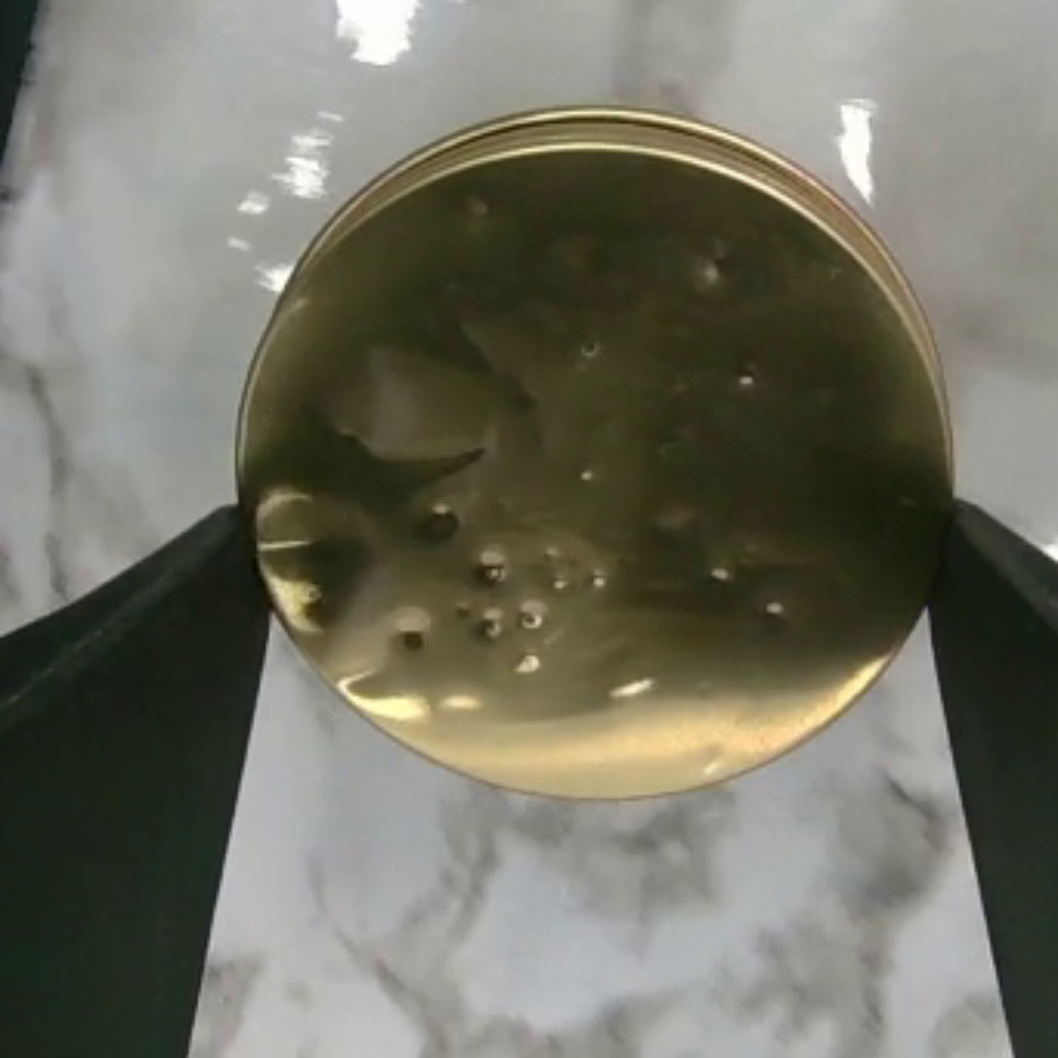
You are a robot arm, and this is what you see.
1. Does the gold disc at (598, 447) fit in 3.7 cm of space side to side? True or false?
false
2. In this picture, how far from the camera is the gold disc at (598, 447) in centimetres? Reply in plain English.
The distance between the lens and the gold disc at (598, 447) is 13.5 cm.
